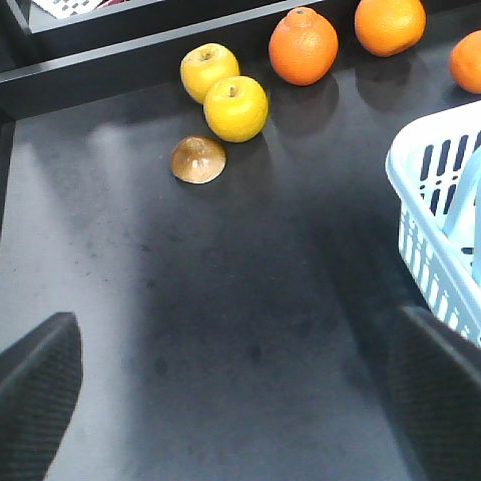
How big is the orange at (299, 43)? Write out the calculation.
Actual size ≈ 9.1 cm
Opposite edges: (278, 23), (327, 71)
Apparent size = √((327 − 278)² + (71 − 23)²) = 69 px
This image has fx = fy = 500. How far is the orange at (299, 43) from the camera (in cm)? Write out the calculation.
Distance from the camera = focal length × actual size ÷ apparent size = 500 × 9.1 ÷ 69 = 65.9 cm
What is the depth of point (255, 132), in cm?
63.2
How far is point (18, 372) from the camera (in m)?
0.089
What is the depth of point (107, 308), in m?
0.528
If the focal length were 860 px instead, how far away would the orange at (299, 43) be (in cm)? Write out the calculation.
Distance from the camera = focal length × actual size ÷ apparent size = 860 × 9.1 ÷ 69 = 113.4 cm
